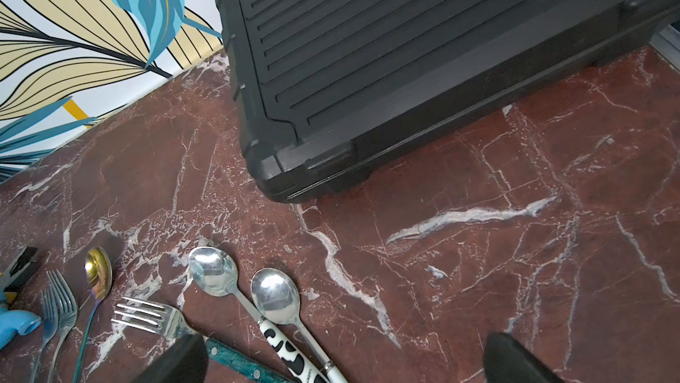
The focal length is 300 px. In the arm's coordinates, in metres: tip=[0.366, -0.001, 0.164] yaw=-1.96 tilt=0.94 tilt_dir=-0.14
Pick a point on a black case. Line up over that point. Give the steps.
Black case: pixel (368, 64)
Spot straight below the gripper: (408, 336)
Offset right in the image: about -0.004 m
Offset up in the image: about 0.174 m
Image right, in the arm's axes = (cos(yaw), sin(yaw)) = (cos(-1.96), sin(-1.96)) = (-0.379, -0.925)
Image up, in the arm's axes = (-sin(yaw), cos(yaw)) = (0.925, -0.379)
Move = offset right * image right + offset up * image up = -0.004 * (-0.379, -0.925) + 0.174 * (0.925, -0.379) = (0.162, -0.062) m
Goal = tip + move = (0.366, -0.001) + (0.162, -0.062) = (0.528, -0.063) m
Distance to move = sqrt(0.162^2 + (-0.062)^2) = 0.173 m
Lined up before moving (within 0.02 m)? 0.173 >= 0.02, so no
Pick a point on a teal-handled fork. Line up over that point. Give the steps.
Teal-handled fork: pixel (154, 317)
Spot straight below the gripper: (408, 336)
Offset right in the image: about -0.252 m
Offset up in the image: about 0.011 m
Image right, in the arm's axes = (cos(yaw), sin(yaw)) = (cos(-1.96), sin(-1.96)) = (-0.379, -0.925)
Image up, in the arm's axes = (-sin(yaw), cos(yaw)) = (0.925, -0.379)
Move = offset right * image right + offset up * image up = -0.252 * (-0.379, -0.925) + 0.011 * (0.925, -0.379) = (0.106, 0.229) m
Goal = tip + move = (0.366, -0.001) + (0.106, 0.229) = (0.472, 0.228) m
Distance to move = sqrt(0.106^2 + 0.229^2) = 0.252 m
Lined up before moving (within 0.02 m)? 0.252 >= 0.02, so no
